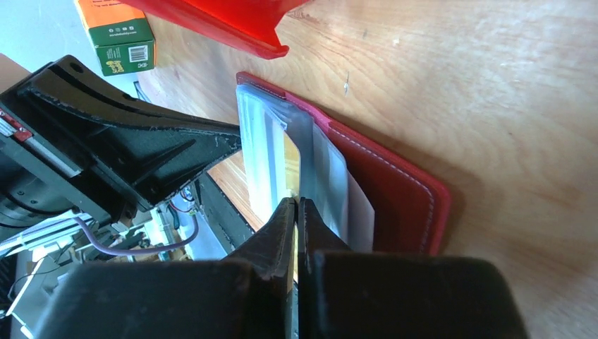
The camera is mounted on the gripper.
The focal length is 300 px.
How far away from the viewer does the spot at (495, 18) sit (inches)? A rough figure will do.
3 in

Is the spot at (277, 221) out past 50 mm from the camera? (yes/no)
Yes

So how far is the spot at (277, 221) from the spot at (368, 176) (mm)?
45 mm

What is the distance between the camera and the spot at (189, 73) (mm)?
303 mm

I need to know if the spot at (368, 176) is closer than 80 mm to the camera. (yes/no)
No

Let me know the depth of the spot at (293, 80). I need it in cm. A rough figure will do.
15 cm

